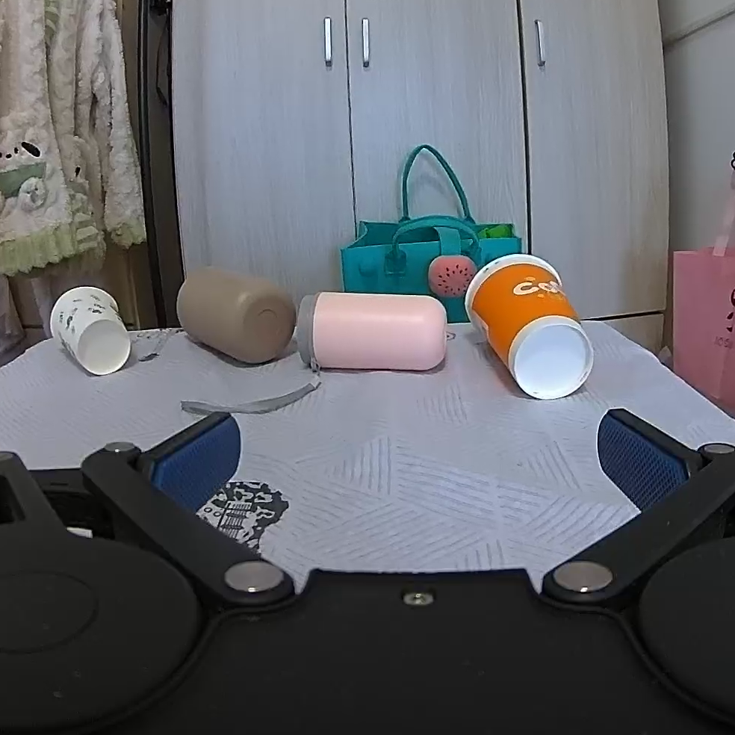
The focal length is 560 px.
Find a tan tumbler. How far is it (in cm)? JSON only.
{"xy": [236, 313], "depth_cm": 43.6}
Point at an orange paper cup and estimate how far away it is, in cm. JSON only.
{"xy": [531, 323], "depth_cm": 37.6}
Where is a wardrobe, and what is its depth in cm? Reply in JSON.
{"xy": [419, 57], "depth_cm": 102.2}
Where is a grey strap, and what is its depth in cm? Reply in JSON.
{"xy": [251, 405], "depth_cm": 36.5}
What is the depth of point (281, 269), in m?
1.07
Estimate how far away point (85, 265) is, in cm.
82.5
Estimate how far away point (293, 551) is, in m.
0.22
